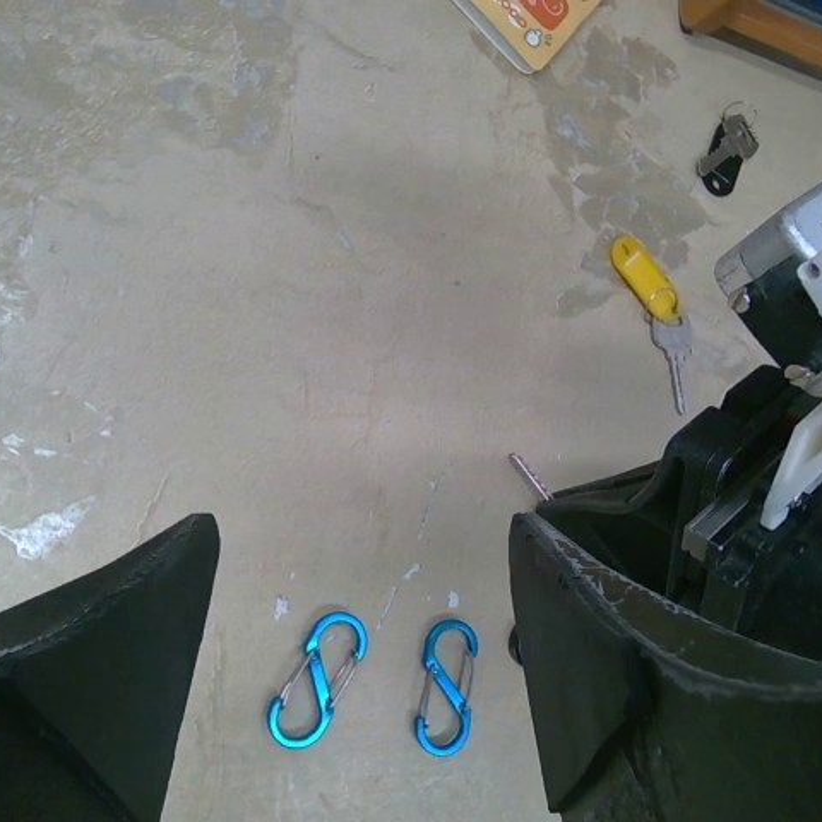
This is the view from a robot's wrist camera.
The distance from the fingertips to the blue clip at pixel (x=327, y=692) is 0.129 m.
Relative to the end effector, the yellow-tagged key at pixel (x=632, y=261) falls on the right.
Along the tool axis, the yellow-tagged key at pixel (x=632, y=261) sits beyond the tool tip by 0.197 m.
